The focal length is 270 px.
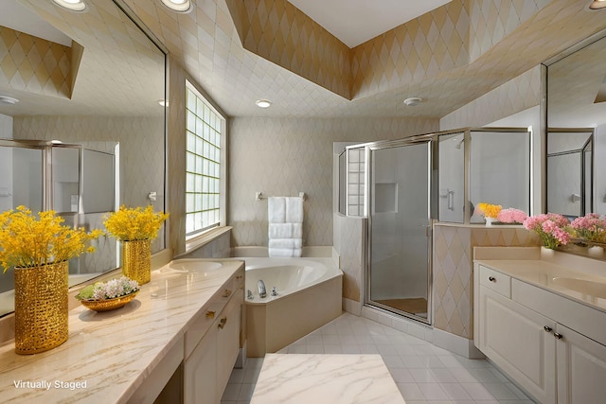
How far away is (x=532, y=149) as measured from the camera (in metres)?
2.13

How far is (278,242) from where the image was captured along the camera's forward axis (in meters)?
3.30

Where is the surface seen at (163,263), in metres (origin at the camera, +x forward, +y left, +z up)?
(1.80, 0.94, -0.42)

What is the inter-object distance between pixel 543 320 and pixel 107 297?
2096 millimetres

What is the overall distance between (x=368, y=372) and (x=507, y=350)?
47.0 inches

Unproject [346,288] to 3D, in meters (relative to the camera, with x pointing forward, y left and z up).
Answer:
(2.85, -0.46, -0.92)

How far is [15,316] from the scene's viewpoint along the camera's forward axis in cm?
75

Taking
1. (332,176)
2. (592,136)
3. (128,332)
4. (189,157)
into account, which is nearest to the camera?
(128,332)

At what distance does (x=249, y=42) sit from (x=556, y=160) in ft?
7.68

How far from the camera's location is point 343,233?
2.94 metres

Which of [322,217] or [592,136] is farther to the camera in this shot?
[322,217]

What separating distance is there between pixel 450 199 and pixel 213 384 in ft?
7.10

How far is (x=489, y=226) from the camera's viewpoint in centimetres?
206

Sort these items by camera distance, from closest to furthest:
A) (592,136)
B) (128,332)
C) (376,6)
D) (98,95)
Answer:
(128,332) → (98,95) → (592,136) → (376,6)

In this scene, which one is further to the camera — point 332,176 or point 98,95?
point 332,176

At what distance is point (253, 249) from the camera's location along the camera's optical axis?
342 cm

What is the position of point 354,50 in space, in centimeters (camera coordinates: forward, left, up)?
(269, -52, 153)

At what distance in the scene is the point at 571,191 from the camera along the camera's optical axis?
180 cm

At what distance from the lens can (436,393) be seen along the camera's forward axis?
1.70 m

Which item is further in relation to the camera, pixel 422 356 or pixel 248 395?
pixel 422 356

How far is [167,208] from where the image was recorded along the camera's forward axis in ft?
6.14

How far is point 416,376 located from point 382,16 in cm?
277

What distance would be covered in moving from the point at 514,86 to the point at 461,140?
2.32ft
